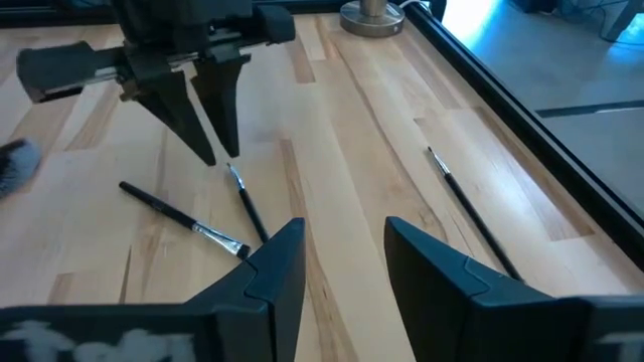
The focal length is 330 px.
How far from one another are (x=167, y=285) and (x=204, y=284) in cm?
2.4

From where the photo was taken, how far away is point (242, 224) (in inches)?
9.85

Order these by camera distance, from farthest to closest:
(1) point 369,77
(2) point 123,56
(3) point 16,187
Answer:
(1) point 369,77, (3) point 16,187, (2) point 123,56

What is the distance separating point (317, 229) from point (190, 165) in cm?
13.0

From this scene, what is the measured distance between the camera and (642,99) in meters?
1.945

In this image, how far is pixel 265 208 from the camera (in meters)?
0.261

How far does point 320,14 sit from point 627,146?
75.81 inches

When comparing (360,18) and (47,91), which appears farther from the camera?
(360,18)

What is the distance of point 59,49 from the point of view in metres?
0.176

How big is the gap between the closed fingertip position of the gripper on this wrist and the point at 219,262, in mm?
149

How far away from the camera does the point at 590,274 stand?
0.231m

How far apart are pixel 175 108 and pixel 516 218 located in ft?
0.895

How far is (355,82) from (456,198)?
0.622 ft

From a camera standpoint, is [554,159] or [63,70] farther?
[554,159]

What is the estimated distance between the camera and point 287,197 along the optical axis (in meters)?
0.270

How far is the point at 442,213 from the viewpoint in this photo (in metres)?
0.264

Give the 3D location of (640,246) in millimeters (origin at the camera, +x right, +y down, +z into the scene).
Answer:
(232, 50, 236)

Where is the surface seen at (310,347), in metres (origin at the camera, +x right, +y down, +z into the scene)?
(-0.006, 0.101, 0.193)

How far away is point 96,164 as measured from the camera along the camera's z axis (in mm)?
288

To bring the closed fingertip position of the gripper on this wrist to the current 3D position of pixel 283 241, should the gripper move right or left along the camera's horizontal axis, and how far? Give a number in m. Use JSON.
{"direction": "left", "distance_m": 0.020}

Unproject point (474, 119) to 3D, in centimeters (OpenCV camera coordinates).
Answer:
(16.6, -6.3, 35.0)

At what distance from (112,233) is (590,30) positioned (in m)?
3.518

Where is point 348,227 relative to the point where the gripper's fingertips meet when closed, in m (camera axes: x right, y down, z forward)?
(0.011, 0.020, 0.143)

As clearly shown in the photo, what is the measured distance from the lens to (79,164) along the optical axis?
287 millimetres

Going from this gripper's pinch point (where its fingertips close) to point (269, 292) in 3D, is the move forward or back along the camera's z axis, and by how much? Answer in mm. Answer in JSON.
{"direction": "back", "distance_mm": 48}

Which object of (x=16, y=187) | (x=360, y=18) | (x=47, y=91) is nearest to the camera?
(x=47, y=91)
